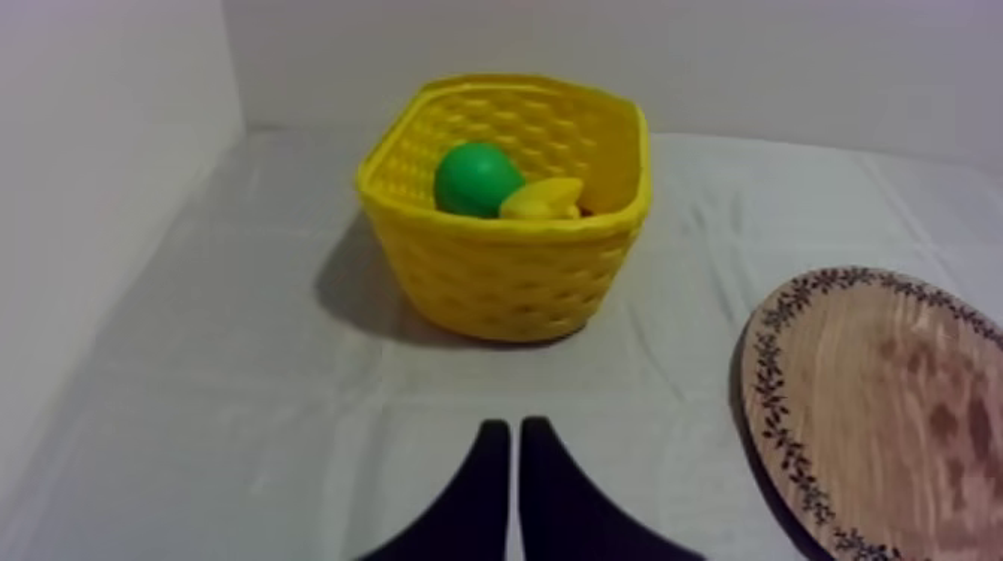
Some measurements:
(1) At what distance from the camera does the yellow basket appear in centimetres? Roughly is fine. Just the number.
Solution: 34
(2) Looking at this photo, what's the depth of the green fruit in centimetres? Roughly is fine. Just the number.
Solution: 43
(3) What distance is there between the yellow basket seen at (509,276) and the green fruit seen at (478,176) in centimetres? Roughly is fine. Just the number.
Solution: 12
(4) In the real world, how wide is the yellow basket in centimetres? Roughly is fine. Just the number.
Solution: 17
